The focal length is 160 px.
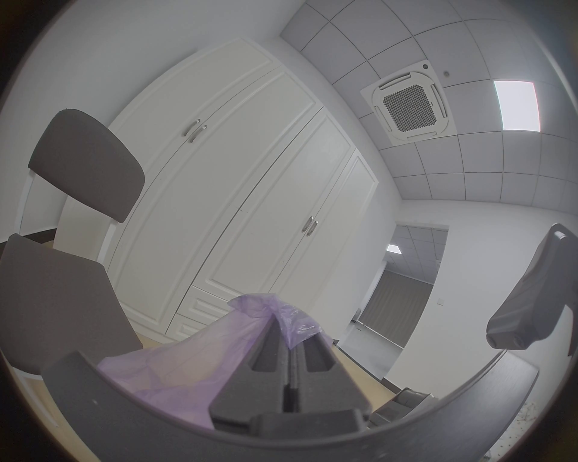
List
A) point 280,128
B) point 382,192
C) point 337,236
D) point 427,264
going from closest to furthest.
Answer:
1. point 280,128
2. point 337,236
3. point 382,192
4. point 427,264

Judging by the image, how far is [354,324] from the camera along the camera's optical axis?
551.7cm

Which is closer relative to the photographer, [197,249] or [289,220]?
[197,249]

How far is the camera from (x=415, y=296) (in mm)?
4958

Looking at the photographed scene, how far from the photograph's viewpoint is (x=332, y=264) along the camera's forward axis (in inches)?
42.64

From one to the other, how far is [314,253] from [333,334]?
1.90 metres

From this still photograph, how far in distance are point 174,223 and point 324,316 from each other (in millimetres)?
2056

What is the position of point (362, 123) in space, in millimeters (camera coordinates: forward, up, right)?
(1819, 1540, 1038)

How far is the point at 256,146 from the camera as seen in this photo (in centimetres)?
72.6

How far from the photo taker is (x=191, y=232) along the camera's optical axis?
64.1cm

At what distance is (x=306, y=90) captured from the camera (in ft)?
2.61

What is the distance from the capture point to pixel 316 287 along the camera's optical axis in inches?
41.07

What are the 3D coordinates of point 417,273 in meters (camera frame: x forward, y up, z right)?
(4.963, -1.647, 5.052)

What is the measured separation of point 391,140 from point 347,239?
68.99 inches

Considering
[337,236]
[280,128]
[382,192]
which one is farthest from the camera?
[382,192]

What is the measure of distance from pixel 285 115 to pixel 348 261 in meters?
1.81

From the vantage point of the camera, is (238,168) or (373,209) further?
(373,209)

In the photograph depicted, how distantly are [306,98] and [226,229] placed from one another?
0.94 m

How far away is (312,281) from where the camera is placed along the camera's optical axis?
40.15 inches

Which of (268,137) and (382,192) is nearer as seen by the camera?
(268,137)

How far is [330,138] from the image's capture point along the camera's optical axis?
0.93m

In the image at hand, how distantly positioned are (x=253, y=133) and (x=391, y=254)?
591.9 centimetres

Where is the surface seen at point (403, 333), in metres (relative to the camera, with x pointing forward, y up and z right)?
(4.526, -3.950, 4.473)
